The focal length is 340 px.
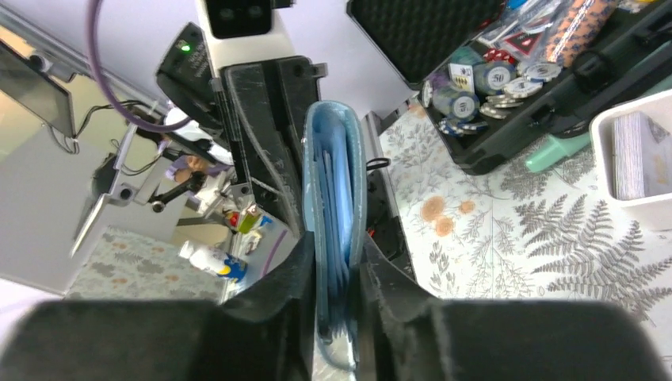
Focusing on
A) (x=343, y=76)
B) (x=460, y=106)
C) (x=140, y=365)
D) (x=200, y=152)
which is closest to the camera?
(x=140, y=365)

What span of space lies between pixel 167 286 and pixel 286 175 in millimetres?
2260

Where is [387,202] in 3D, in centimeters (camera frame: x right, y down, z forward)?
(8.1, 1.4, 57.0)

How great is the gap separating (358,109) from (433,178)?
0.330m

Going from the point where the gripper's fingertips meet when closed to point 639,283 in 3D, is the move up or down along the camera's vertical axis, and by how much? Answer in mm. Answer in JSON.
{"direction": "down", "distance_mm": 54}

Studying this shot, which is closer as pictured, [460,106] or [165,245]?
[460,106]

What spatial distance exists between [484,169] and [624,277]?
0.613 feet

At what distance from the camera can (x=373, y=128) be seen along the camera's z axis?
0.741 metres

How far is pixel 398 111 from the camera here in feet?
2.432

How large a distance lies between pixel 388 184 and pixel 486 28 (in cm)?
27.9

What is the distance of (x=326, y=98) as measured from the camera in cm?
76.1

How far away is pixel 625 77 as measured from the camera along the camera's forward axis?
1.018 ft

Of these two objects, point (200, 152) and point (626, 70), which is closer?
point (626, 70)

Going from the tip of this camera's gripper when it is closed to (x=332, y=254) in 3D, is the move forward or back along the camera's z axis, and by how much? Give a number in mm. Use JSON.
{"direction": "back", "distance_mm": 31}

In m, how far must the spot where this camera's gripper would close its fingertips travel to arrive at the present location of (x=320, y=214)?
0.031

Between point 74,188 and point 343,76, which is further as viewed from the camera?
point 74,188

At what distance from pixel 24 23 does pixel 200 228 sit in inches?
77.67

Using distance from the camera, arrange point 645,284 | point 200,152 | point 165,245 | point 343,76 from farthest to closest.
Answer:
point 165,245 → point 343,76 → point 200,152 → point 645,284

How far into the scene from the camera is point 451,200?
0.472 meters

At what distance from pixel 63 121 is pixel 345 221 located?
2.690 ft

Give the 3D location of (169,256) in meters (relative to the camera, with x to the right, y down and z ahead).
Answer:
(-1.103, 0.406, 2.222)

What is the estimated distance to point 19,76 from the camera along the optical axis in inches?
22.83

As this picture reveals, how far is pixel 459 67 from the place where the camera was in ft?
1.570

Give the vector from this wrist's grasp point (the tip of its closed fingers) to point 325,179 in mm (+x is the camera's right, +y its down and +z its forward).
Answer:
(-4, -24, -24)

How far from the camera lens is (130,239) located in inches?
83.10

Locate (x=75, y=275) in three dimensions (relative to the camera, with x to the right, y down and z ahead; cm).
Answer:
(-140.2, 42.8, 180.3)

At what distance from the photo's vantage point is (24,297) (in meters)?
1.686
